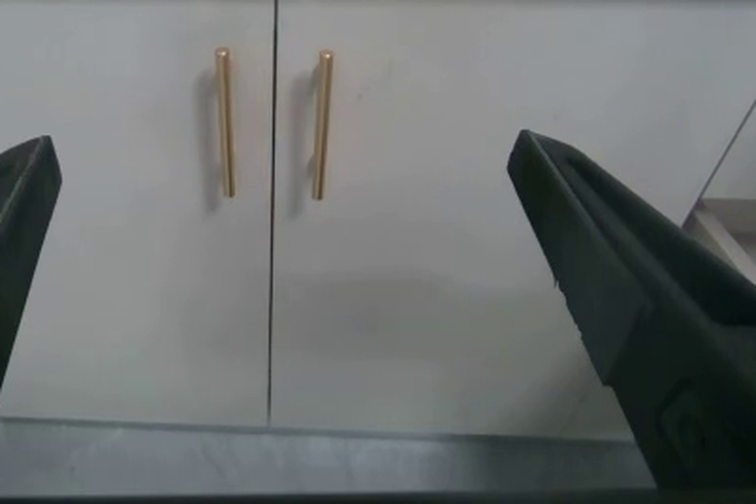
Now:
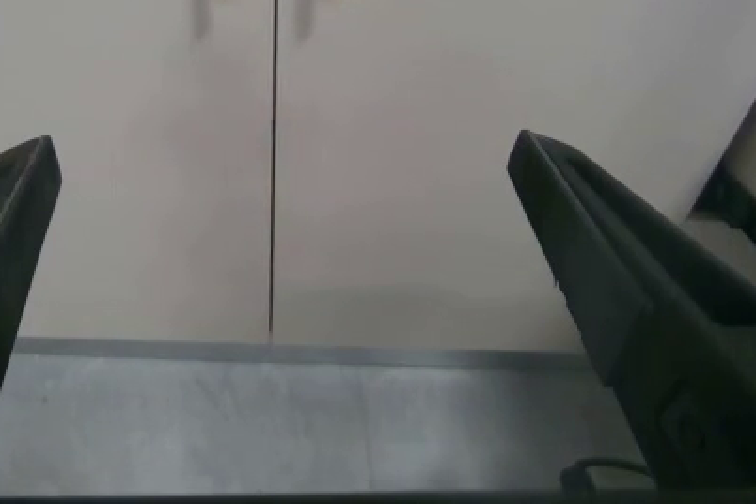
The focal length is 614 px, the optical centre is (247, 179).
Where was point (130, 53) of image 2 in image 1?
[154, 223]
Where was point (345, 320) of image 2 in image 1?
[332, 408]
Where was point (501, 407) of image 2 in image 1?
[469, 475]
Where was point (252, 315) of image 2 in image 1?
[253, 403]
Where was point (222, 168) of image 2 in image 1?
[228, 300]
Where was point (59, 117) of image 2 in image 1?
[94, 264]
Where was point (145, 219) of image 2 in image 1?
[163, 334]
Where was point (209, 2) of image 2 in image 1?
[219, 191]
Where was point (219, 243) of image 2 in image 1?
[225, 352]
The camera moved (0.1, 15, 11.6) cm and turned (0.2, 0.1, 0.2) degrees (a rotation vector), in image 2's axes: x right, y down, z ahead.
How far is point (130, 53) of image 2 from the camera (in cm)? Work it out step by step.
Same point in image 1: (154, 223)
Lens distortion: small
With the camera's turn undone = (154, 223) rotated by (-0.2, -0.1, -0.2) degrees = (153, 225)
Parallax in y = 225 − 53 = 172 px
Pixels from centre = 225 − 179 = 46 px
Depth = (focal length × move down − pixels from centre × move ahead) / parallax = (614 × 15 − 46 × 11.6) / 172 = (9210 − 533.6) / 172 = 8676.4 / 172 = 50.4 cm
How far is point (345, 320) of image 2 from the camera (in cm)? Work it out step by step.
Same point in image 1: (332, 408)
Lens distortion: small
With the camera's turn undone = (332, 408) rotated by (-0.2, -0.1, -0.2) degrees = (332, 410)
Parallax in y = 410 − 320 = 90 px
Pixels from centre = 410 − 179 = 231 px
Depth = (focal length × move down − pixels from centre × move ahead) / parallax = (614 × 15 − 231 × 11.6) / 90 = (9210 − 2679.6) / 90 = 6530.4 / 90 = 72.6 cm
